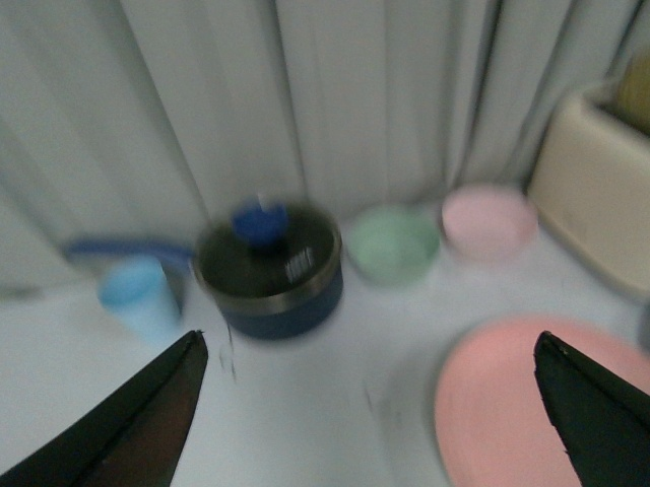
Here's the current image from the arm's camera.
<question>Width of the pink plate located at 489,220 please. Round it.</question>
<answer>5 inches.</answer>
